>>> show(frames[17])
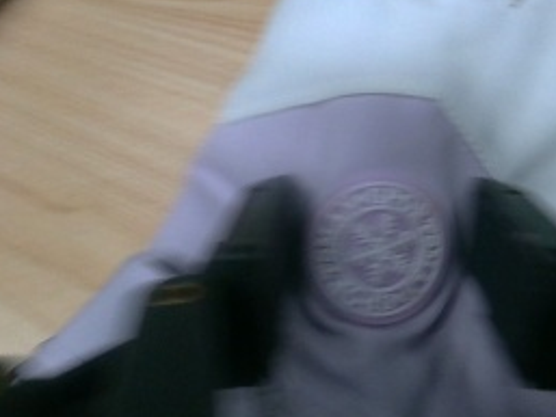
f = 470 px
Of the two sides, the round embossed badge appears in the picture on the right.
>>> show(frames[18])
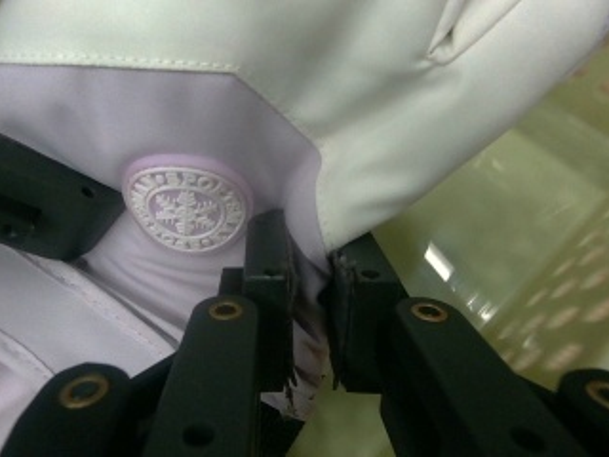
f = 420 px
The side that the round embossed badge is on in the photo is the left.
